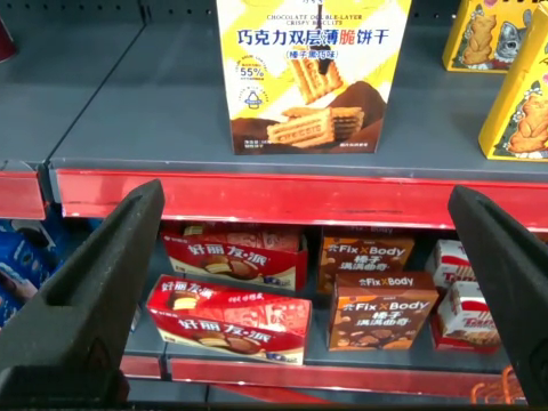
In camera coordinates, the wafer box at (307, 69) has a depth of 25.3 cm.
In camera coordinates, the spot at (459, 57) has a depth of 39.2 cm.
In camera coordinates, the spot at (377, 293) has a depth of 50.2 cm.
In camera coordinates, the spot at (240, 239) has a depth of 61.6 cm.
